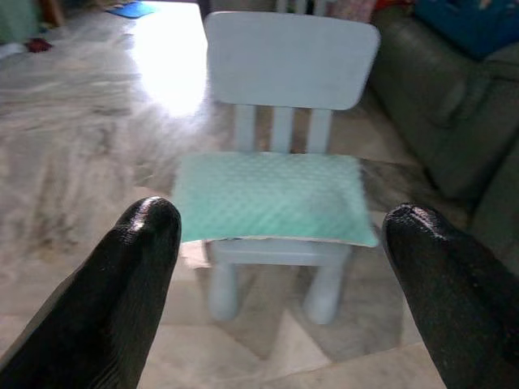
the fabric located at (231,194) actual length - 40.0 centimeters.
